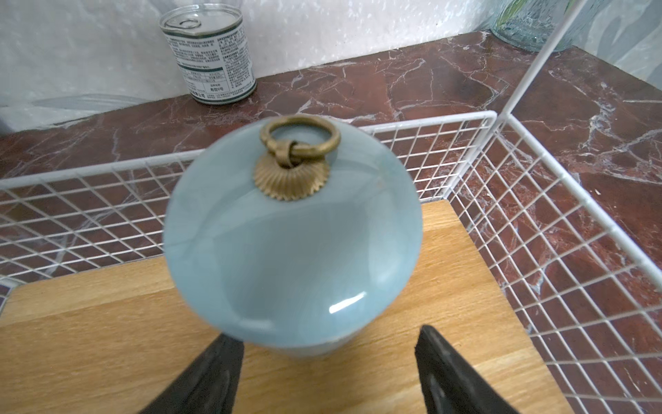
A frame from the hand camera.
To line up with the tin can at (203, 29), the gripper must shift left.
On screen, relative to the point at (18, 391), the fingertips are higher.
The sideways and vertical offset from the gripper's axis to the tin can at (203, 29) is 11.2 cm left and 12.7 cm up.
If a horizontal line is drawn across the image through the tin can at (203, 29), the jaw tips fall below it.
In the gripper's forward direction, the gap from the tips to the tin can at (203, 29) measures 18.9 cm.
